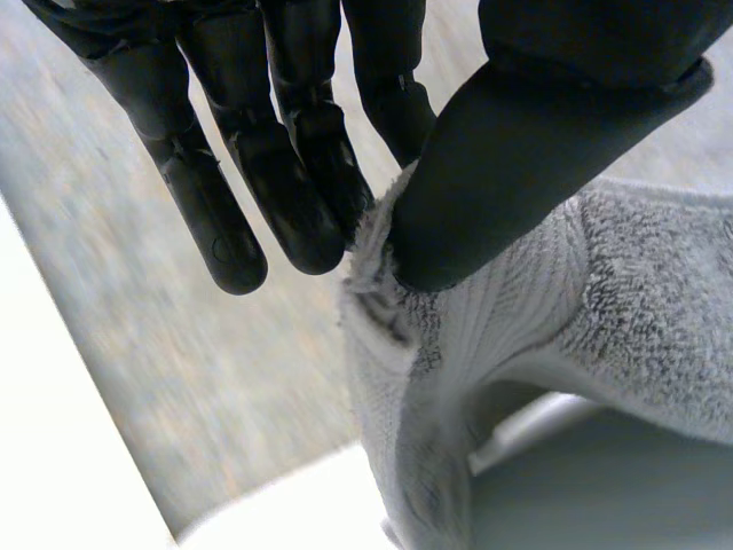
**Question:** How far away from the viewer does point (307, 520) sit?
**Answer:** About 18.3 inches

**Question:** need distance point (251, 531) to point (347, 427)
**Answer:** About 6.6 inches

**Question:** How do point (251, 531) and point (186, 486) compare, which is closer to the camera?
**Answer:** Point (251, 531)

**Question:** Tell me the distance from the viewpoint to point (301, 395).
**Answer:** About 23.3 inches

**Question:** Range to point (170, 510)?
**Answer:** About 22.5 inches

